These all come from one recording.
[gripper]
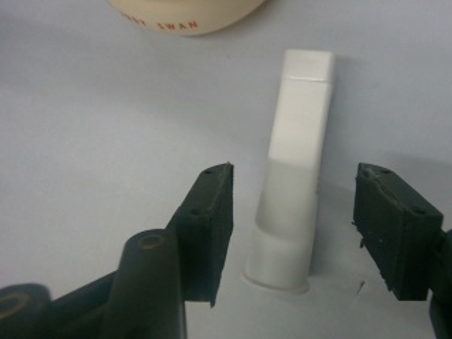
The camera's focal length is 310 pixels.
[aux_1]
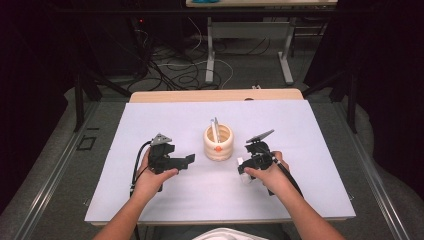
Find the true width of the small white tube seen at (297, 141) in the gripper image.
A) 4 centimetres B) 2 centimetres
B
